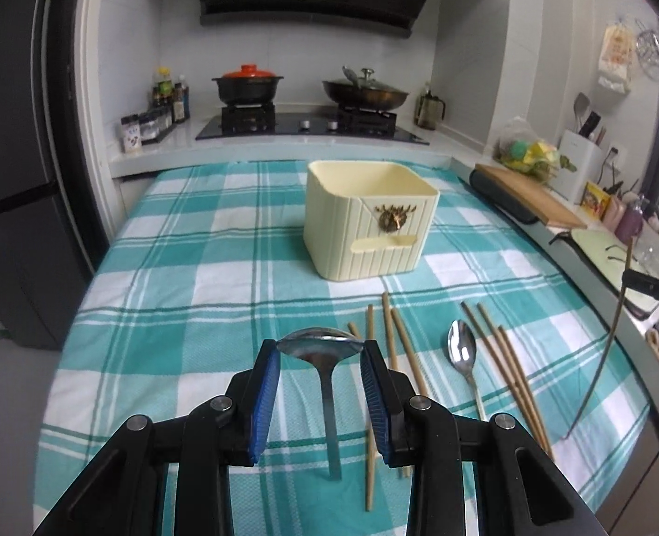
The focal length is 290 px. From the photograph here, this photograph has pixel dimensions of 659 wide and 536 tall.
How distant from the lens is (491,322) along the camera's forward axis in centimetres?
34.3

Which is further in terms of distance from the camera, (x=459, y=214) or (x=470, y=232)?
(x=459, y=214)

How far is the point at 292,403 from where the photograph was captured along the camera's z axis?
243 millimetres

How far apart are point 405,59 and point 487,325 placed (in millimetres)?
1275

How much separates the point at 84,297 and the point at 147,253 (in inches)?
4.91

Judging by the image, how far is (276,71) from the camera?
3.295 ft

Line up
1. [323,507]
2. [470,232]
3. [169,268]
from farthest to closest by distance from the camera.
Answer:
[470,232], [169,268], [323,507]

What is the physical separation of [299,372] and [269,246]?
215mm

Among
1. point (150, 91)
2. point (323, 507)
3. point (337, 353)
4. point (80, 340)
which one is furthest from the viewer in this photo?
point (150, 91)

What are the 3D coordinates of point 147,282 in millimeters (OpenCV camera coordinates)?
(-247, 18, 337)

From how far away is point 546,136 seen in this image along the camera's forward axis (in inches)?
30.06

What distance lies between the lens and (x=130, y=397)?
8.36 inches

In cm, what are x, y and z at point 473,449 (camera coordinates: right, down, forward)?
(4.0, 4.9, 6.0)

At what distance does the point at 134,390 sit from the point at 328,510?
213mm

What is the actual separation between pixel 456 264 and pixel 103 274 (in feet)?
1.826

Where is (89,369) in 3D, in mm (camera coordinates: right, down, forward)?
(-264, 111, 221)

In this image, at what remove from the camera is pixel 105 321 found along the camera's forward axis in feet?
0.900

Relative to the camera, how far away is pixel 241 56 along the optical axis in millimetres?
923

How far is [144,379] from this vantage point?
0.233m

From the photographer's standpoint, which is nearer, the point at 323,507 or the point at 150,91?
the point at 323,507

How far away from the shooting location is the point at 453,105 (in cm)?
102.9

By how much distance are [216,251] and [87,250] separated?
60.4cm

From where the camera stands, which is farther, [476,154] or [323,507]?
[476,154]
